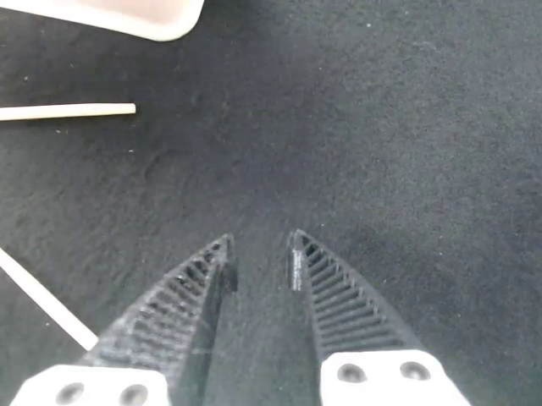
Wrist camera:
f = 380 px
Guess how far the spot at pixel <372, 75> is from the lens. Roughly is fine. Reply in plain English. The z-distance from the camera to the spot at pixel <372, 75> is 8 inches.
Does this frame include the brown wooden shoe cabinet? nope
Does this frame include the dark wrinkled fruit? nope
